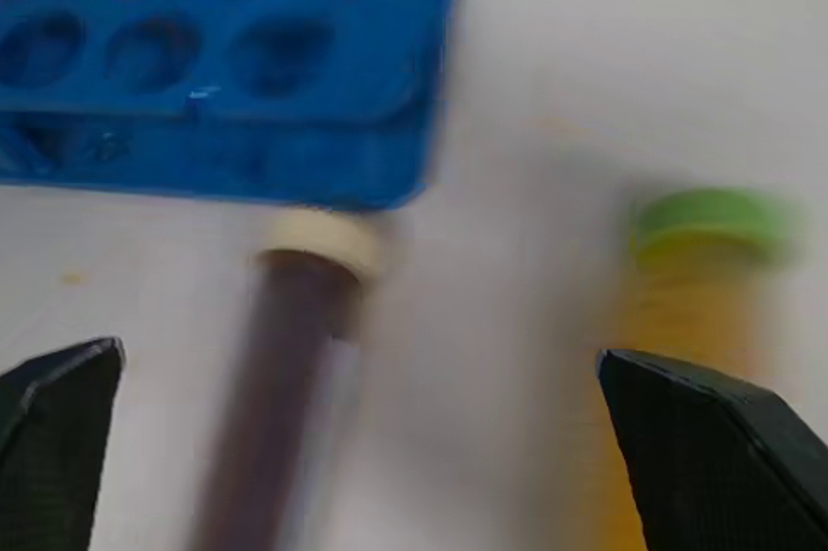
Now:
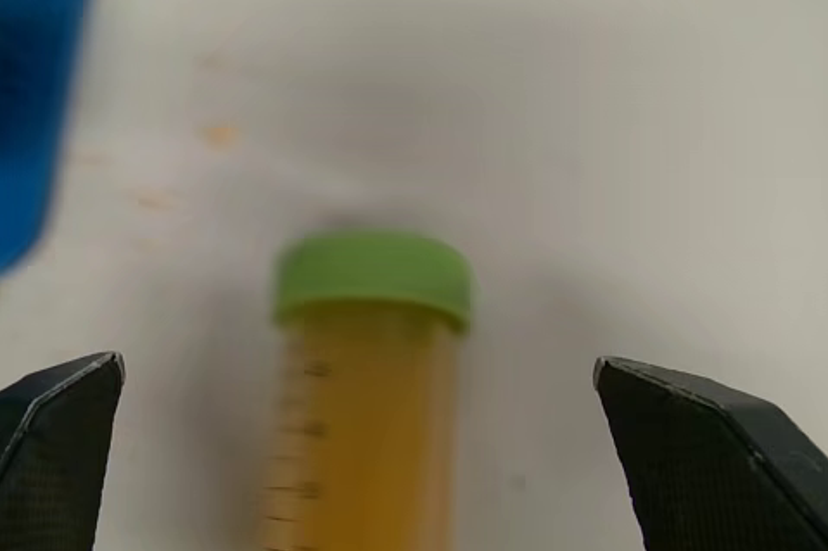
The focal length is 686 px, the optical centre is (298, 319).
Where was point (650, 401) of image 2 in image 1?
on the gripper
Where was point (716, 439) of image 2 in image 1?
on the gripper
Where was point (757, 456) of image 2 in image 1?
on the gripper
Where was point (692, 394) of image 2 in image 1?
on the gripper
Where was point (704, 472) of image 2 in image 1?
on the gripper
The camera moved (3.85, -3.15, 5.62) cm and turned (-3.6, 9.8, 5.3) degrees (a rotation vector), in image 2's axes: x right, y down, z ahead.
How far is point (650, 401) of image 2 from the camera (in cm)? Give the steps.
In image 1: it moves with the camera, so can't triangulate
Estimated depth ≈ 8.5 cm
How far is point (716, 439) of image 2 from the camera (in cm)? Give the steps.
In image 1: it moves with the camera, so can't triangulate
Estimated depth ≈ 7.2 cm
